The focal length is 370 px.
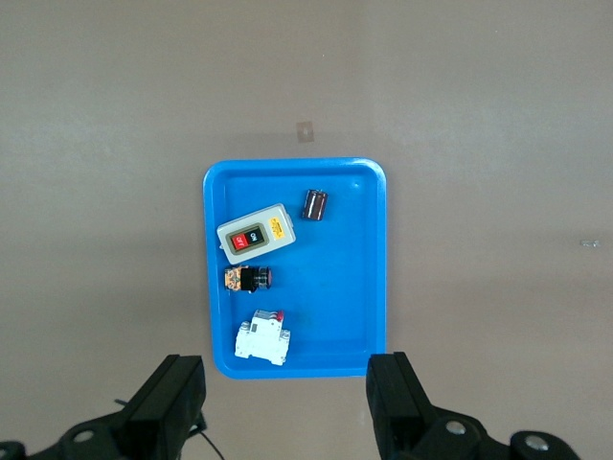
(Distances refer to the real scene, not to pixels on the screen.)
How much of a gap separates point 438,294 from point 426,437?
493 mm

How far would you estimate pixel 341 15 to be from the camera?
52.5 centimetres

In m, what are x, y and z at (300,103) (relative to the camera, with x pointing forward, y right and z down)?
(0.542, -0.014, -0.190)

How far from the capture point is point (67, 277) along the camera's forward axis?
57.5 centimetres

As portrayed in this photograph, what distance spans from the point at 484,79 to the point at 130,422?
0.595 m

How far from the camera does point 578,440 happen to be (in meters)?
0.625

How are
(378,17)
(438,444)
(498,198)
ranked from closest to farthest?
(438,444) → (378,17) → (498,198)

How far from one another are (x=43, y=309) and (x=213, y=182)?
0.347 m

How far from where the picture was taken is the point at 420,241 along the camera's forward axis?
0.573 m

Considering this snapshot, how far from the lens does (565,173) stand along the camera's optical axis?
56.1cm

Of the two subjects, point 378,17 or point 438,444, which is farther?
point 378,17

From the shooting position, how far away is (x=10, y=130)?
21.37 inches

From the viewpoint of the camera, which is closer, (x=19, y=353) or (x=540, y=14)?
(x=540, y=14)

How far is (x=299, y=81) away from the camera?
537 mm

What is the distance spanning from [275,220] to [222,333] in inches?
7.56

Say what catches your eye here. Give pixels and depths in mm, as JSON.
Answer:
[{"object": "blue tray", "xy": [369, 259], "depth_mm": 570}]

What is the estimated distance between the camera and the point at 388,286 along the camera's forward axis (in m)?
0.583

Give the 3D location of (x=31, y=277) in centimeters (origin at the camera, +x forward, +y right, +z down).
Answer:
(57.4, -43.5, 6.8)
